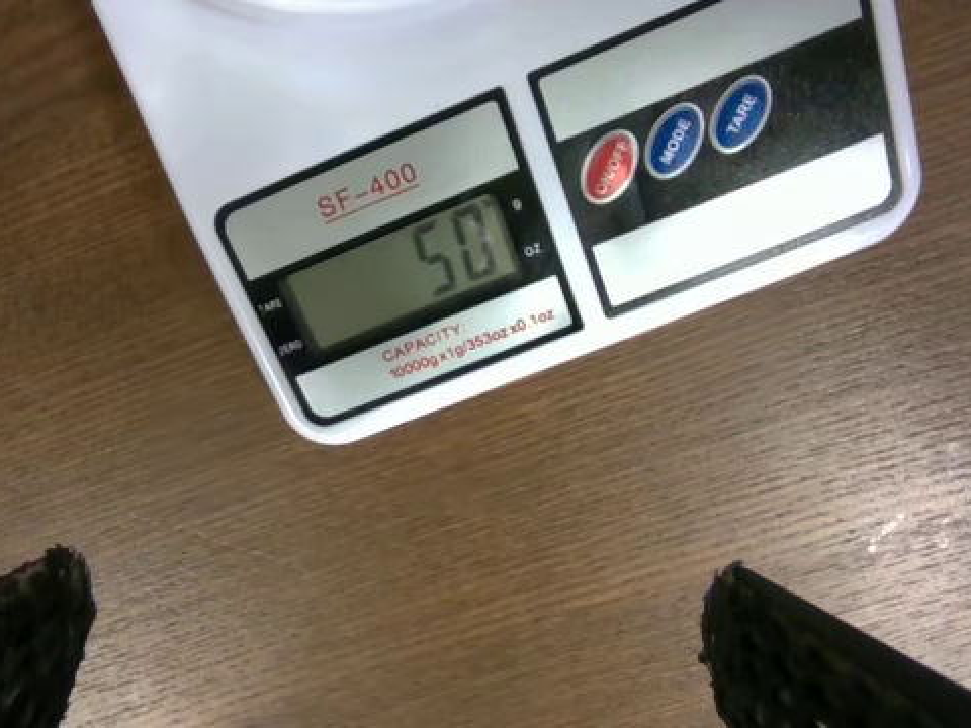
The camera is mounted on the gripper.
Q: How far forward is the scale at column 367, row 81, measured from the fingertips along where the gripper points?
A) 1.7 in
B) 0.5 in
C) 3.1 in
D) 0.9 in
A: C
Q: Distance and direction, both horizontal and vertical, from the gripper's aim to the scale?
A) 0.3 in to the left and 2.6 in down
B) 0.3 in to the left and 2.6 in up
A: B
